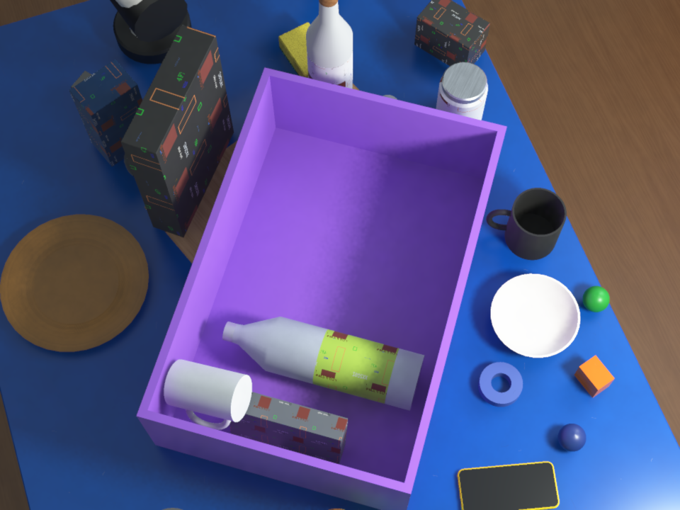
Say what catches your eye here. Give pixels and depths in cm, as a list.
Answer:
- box (108, 108): 178.8 cm

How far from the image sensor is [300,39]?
1987mm

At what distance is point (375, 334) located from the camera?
1802mm

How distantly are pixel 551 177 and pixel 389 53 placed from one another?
0.863 m

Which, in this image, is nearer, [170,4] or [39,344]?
[39,344]

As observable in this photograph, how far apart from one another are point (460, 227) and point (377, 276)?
6.58 inches

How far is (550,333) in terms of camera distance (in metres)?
1.800

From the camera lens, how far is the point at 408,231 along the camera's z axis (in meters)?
1.874

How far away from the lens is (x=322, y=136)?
1.935 m

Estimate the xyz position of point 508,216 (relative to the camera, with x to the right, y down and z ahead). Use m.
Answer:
(0.284, -0.065, 1.888)

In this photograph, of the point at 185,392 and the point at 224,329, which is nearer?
the point at 185,392

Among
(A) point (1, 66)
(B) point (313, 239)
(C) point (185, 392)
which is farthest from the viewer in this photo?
(A) point (1, 66)

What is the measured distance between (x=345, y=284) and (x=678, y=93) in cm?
139.2

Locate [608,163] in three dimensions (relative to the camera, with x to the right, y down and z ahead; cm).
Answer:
(66.3, -22.5, 276.0)

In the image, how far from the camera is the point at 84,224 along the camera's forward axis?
187.2 cm

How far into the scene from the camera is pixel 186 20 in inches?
79.00

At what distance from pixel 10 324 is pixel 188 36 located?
553 mm

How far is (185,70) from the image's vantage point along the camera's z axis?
1.660 metres
